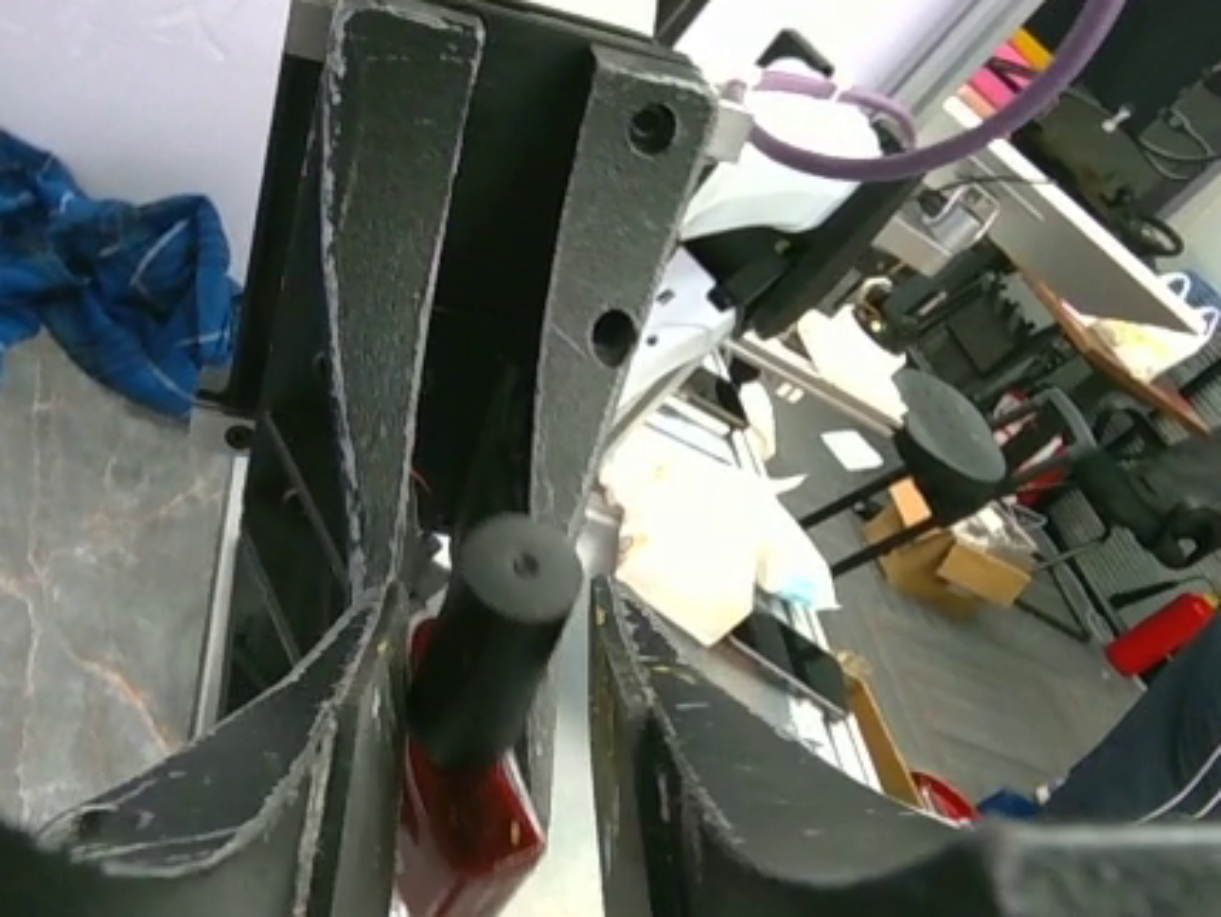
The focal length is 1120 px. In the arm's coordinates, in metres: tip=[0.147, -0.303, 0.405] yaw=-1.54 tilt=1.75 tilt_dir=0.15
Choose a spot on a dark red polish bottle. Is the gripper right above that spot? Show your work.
Dark red polish bottle: at (472, 833)
Going straight down, the gripper lands: below the image
Error right in the image ~ 0.007 m
Error up in the image ~ -0.022 m (as if seen from straight overhead; perspective puts the point's pixel above the landing spot)
Image right, in the arm's axes = (cos(yaw), sin(yaw)) = (cos(-1.54), sin(-1.54)) = (0.031, -1.000)
Image up, in the arm's axes = (-sin(yaw), cos(yaw)) = (1.000, 0.031)
Move = error right * image right + error up * image up = 0.007 * (0.031, -1.000) + (-0.022) * (1.000, 0.031) = (-0.022, -0.008) m
New position = tip + move = (0.147, -0.303) + (-0.022, -0.008) = (0.125, -0.311) m
Distance to move = sqrt((-0.022)**2 + (-0.008)**2) = 0.023 m
Lined up (within 0.02 m)? 0.023 >= 0.02, so no
